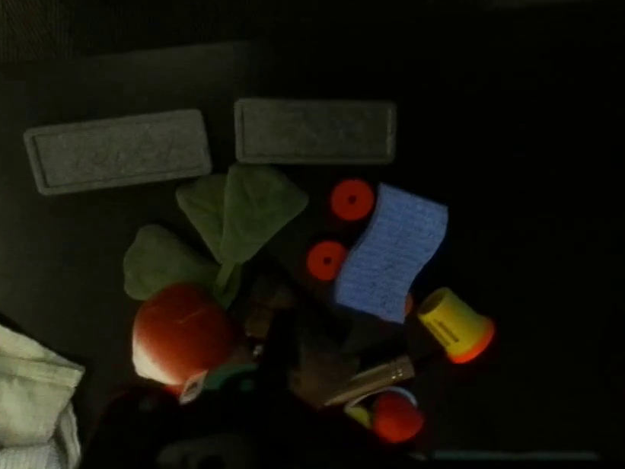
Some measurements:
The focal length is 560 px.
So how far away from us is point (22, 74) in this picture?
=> approx. 0.417 meters
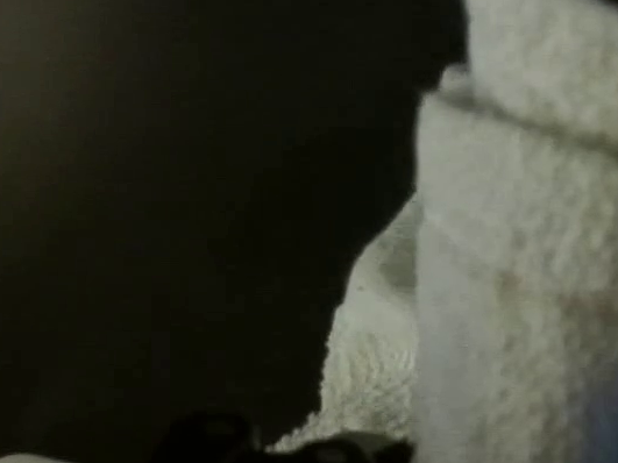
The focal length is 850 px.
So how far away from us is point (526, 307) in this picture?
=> approx. 0.112 meters
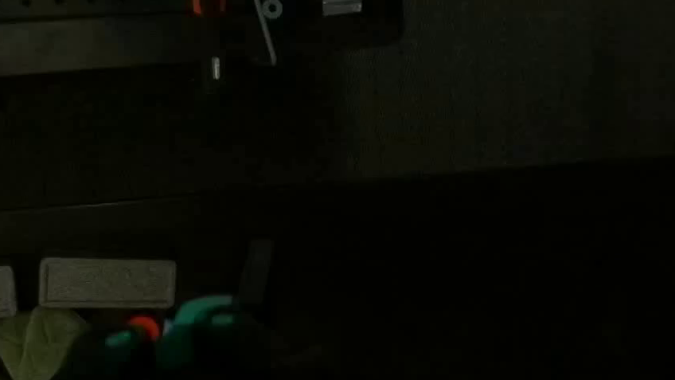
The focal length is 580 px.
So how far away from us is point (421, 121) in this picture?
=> approx. 1.395 meters
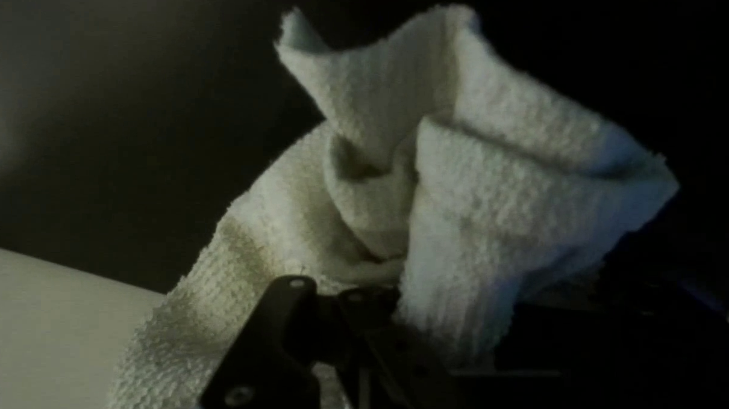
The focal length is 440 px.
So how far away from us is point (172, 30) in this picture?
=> approx. 0.150 meters
